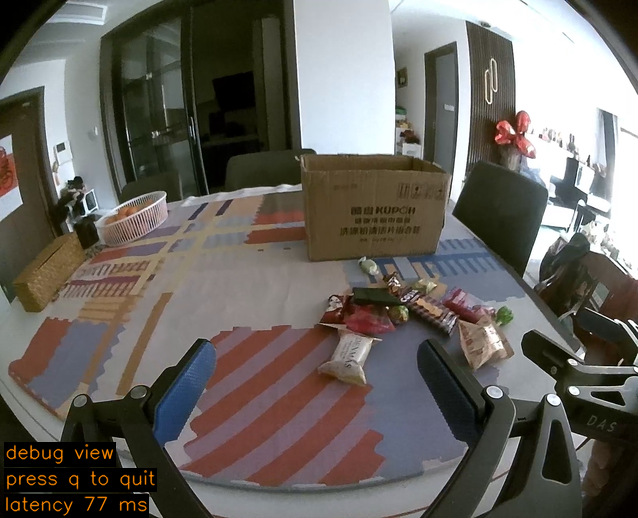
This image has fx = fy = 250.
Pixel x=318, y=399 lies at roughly 8.4 inches from the camera.
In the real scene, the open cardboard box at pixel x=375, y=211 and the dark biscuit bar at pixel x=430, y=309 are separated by 6.4 inches, point to point.
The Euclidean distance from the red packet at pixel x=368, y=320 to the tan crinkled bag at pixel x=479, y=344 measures 5.0 inches.
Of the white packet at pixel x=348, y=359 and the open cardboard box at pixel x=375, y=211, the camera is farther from the open cardboard box.
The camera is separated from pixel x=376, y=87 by 45.9 inches.
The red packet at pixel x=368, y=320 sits 9.9 inches from the camera.
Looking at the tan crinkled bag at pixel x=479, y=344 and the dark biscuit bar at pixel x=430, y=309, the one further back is the dark biscuit bar.
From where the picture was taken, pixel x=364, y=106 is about 49.0 inches away.
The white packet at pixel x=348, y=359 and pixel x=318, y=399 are 2.0 inches apart.
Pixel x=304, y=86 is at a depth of 45.9 inches.
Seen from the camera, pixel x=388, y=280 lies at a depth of 13.2 inches.
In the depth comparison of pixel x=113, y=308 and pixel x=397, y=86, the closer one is pixel x=113, y=308.
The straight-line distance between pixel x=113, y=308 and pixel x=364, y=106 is 61.8 inches.
